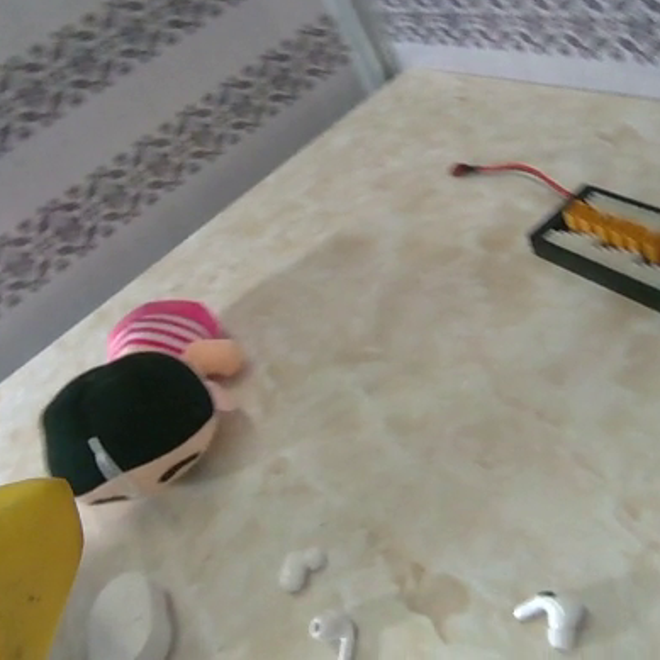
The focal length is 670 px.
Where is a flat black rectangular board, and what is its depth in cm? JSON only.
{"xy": [643, 255], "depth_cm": 43.6}
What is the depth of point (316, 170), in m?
0.746
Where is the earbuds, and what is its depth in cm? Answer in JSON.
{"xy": [550, 618], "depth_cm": 30.1}
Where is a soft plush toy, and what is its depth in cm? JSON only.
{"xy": [143, 414], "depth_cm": 42.1}
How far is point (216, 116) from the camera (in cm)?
78.2
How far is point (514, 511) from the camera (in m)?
0.358
